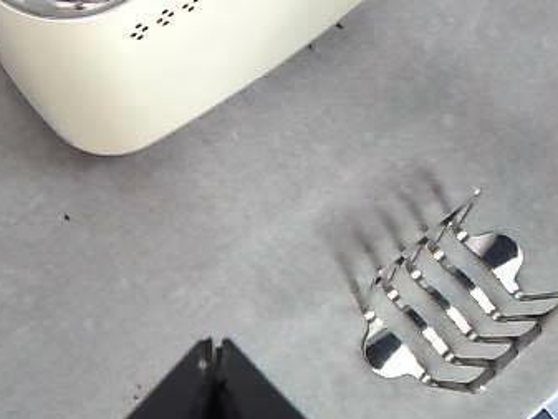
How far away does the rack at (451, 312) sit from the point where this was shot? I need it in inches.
18
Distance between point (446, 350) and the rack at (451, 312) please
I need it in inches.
1
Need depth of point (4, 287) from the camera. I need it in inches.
17
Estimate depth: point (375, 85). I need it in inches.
19
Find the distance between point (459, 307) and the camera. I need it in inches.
18
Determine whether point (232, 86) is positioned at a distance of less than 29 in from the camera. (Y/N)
Y.
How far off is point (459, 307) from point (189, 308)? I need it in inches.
6
